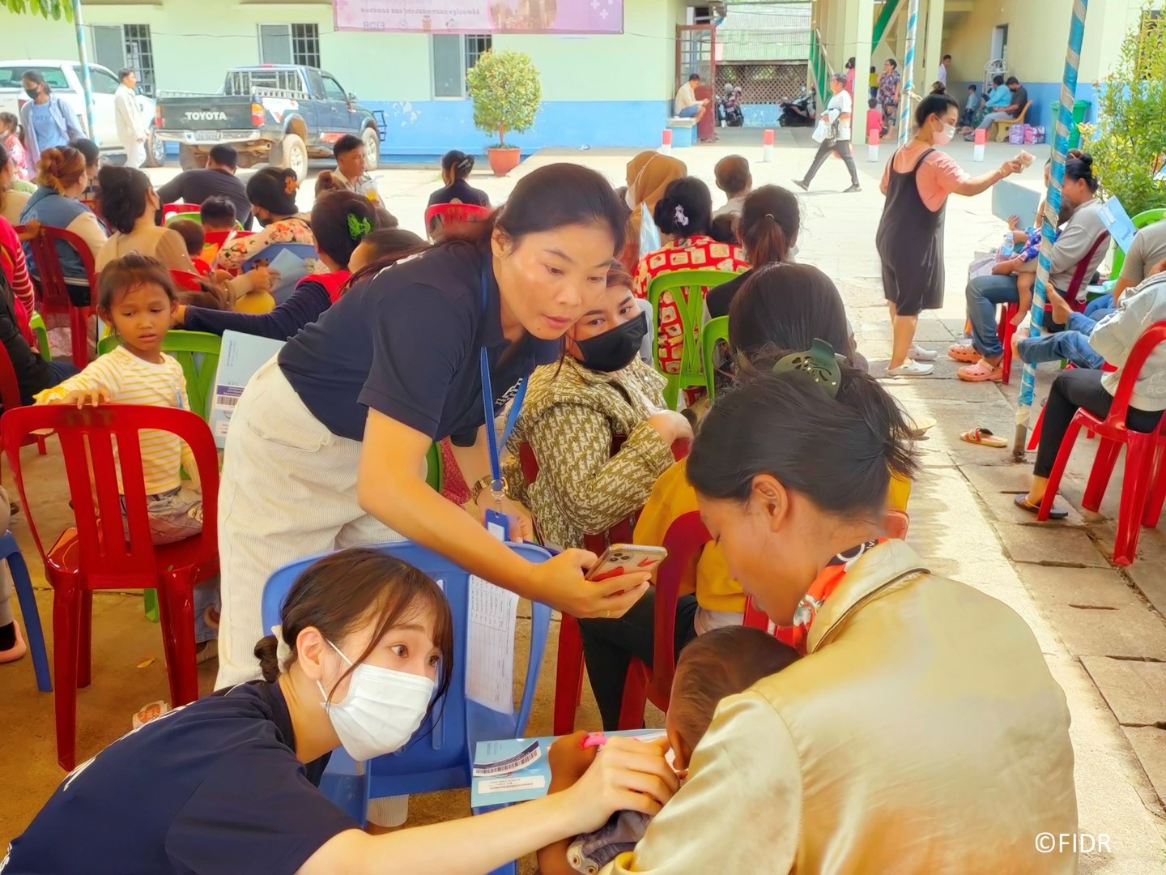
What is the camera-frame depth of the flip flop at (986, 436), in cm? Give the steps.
Edge pixels: (960, 434), (1007, 443)
Actual size across the line of sight ≈ 23.0 cm
Size in pixels = √((1007 − 960)² + (443 − 434)²) = 48 px
Focal length ≈ 1050 px
Depth = focal length × actual size / size in pixels = 1050 × 23.0 / 48 = 503.1 cm
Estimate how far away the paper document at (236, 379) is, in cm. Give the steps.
Edge pixels: (280, 340), (218, 448)
Actual size across the line of sight ≈ 31.4 cm
Size in pixels = √((280 − 218)² + (448 − 340)²) = 125 px
Depth = focal length × actual size / size in pixels = 1050 × 31.4 / 125 = 263.8 cm
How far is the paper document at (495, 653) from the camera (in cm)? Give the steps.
Edge pixels: (495, 585), (489, 709)
Actual size across the line of sight ≈ 21.6 cm
Size in pixels = √((495 − 489)² + (709 − 585)²) = 124 px
Depth = focal length × actual size / size in pixels = 1050 × 21.6 / 124 = 182.9 cm
